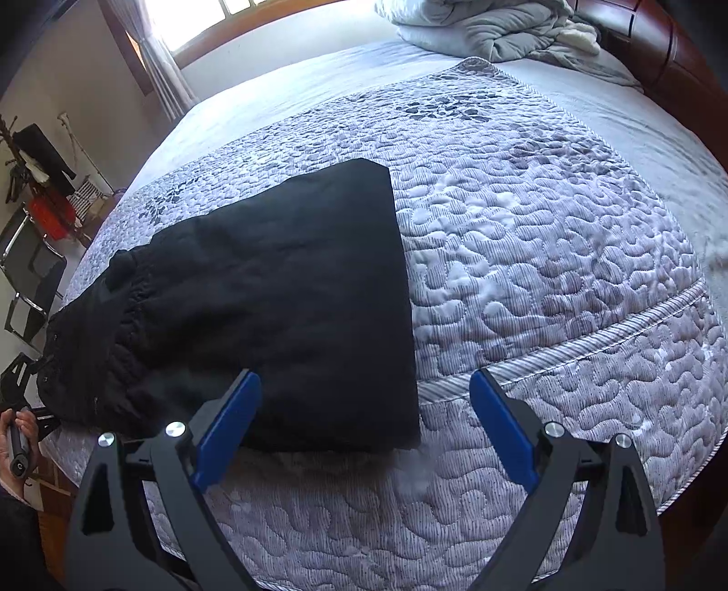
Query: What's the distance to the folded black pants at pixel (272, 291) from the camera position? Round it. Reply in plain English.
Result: It's about 7 inches away.
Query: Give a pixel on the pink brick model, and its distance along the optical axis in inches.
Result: The camera can't see the pink brick model from here.
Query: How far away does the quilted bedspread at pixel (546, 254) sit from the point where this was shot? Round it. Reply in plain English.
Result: 7 inches.
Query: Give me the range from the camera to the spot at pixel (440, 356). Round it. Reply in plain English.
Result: 7 inches.
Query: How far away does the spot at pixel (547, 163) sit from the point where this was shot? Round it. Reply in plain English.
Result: The spot at pixel (547, 163) sits about 10 inches away.
